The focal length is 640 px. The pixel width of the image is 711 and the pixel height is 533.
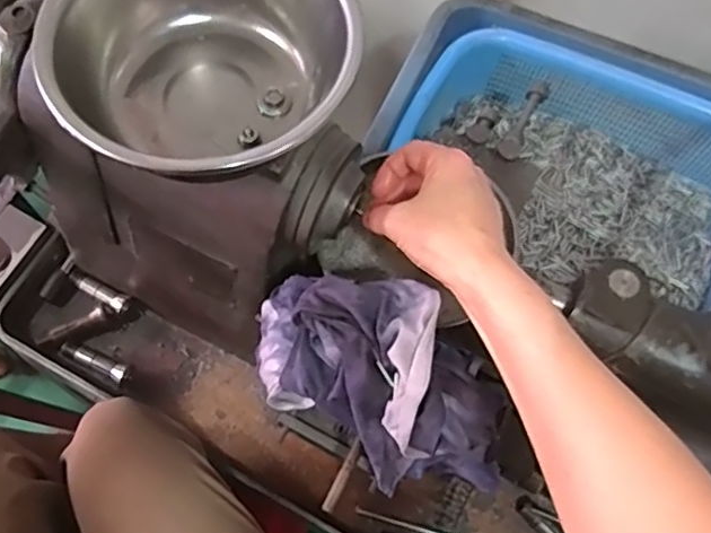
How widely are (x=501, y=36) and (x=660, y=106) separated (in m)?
0.161

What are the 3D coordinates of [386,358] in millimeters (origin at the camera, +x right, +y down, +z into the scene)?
(17, 56, 392)

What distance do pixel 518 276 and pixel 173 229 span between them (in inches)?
10.27

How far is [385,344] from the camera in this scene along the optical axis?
1.285 ft

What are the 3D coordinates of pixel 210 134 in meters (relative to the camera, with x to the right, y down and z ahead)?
(-0.095, -0.085, 0.408)

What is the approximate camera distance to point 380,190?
43.9 centimetres

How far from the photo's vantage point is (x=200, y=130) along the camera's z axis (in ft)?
1.345

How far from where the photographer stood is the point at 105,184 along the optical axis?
0.467 metres

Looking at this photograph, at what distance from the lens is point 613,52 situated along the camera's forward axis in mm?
650

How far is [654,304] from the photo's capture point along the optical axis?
16.36 inches

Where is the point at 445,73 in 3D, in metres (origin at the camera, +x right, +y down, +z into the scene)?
(0.083, -0.185, 0.650)

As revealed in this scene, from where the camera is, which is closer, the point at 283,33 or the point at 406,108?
the point at 283,33

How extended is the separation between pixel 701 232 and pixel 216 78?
510mm

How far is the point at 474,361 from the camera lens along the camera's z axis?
0.413 m

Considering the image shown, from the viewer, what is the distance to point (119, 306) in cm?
62.9

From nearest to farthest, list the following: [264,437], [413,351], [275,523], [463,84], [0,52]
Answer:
[413,351] < [0,52] < [264,437] < [463,84] < [275,523]

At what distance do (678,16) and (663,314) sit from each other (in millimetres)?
441

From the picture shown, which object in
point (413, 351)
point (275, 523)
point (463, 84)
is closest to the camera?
point (413, 351)

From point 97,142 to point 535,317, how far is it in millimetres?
244

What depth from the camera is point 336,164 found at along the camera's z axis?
1.358 feet

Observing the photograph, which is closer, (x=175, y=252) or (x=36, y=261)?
(x=175, y=252)

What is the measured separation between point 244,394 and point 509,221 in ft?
0.963

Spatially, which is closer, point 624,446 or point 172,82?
point 624,446
